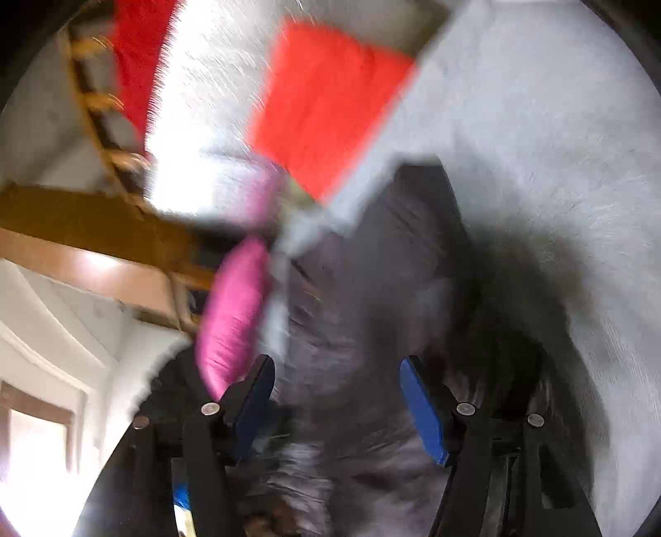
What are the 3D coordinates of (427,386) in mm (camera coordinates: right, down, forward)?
(37, 39, 90)

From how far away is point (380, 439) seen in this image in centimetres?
18.1

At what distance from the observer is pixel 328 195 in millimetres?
478

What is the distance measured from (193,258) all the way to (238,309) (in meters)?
0.54

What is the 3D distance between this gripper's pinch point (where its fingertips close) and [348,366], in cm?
13.2

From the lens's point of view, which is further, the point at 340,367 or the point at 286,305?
the point at 286,305

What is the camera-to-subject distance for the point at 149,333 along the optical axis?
3.19 meters

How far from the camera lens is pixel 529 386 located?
93 mm

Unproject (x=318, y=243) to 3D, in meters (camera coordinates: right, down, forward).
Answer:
(-0.025, -0.074, 0.417)

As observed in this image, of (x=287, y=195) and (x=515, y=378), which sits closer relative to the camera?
(x=515, y=378)

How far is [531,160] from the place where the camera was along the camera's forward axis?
4.10 inches

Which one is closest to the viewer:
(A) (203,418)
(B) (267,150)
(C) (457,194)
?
(A) (203,418)

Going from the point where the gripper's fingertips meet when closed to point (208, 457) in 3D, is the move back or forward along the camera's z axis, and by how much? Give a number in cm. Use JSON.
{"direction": "back", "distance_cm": 7.7}

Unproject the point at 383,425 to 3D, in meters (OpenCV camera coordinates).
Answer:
(0.040, 0.110, 0.181)

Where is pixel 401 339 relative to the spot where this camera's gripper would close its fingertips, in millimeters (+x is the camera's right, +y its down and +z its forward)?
(47, 0, 47)

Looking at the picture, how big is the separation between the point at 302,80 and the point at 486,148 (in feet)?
1.58

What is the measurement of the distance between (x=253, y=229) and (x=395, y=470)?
89.8 cm

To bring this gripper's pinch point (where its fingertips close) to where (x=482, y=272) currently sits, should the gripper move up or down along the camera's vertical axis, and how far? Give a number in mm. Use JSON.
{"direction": "up", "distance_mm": 46}

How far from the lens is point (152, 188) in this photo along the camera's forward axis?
690mm

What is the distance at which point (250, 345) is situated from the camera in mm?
578

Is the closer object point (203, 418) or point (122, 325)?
point (203, 418)

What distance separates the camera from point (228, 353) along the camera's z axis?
0.55 metres

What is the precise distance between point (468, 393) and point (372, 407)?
102 millimetres

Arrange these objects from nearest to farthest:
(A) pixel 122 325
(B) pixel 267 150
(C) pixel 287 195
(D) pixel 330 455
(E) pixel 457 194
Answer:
(E) pixel 457 194 → (D) pixel 330 455 → (B) pixel 267 150 → (C) pixel 287 195 → (A) pixel 122 325

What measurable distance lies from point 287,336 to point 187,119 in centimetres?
68.0

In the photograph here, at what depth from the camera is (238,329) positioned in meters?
0.52

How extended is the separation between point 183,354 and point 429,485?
946 mm
